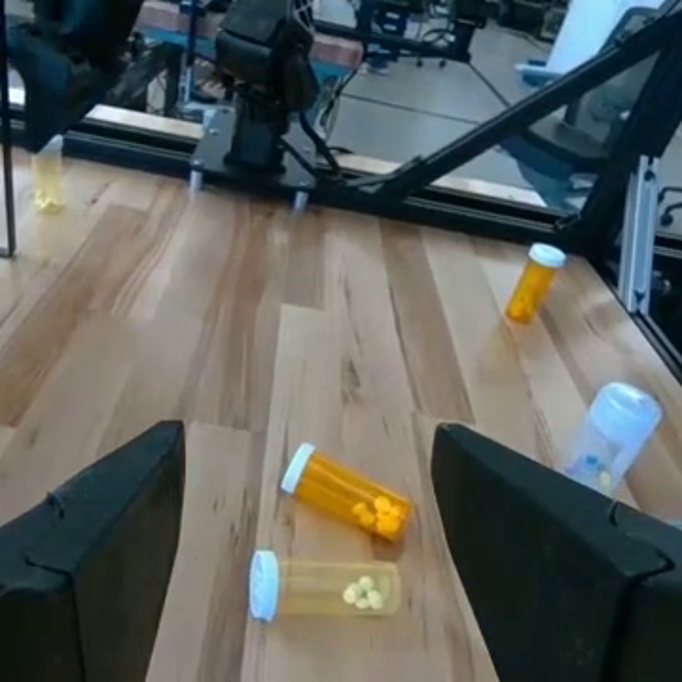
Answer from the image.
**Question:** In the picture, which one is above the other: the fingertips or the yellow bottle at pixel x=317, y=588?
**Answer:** the fingertips

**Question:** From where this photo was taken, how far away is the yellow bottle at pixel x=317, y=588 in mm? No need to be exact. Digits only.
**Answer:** 262

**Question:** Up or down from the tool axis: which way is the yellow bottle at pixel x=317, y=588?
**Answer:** down

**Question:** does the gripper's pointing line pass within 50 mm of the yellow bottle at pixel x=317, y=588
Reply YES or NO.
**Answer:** NO

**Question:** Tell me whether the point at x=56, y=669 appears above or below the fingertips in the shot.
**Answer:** below

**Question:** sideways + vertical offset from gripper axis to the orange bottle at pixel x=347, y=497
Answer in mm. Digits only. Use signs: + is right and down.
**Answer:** 30, 118

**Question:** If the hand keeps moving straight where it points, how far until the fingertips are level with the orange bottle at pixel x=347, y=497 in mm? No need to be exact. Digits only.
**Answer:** 163

